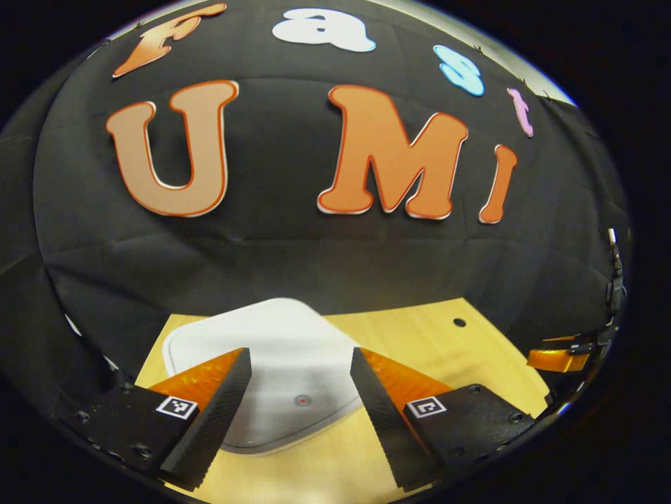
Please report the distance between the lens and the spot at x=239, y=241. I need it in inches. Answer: Seen from the camera, the spot at x=239, y=241 lies at a depth of 17.8 in.
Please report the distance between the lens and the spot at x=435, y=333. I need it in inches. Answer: Seen from the camera, the spot at x=435, y=333 lies at a depth of 26.6 in.
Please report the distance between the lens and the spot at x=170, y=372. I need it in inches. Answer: Seen from the camera, the spot at x=170, y=372 lies at a depth of 6.4 in.
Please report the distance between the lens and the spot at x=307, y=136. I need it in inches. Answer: Seen from the camera, the spot at x=307, y=136 lies at a depth of 14.2 in.
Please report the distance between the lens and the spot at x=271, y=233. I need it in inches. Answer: Seen from the camera, the spot at x=271, y=233 lies at a depth of 18.1 in.
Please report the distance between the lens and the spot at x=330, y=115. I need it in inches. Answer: Seen from the camera, the spot at x=330, y=115 lies at a depth of 13.7 in.
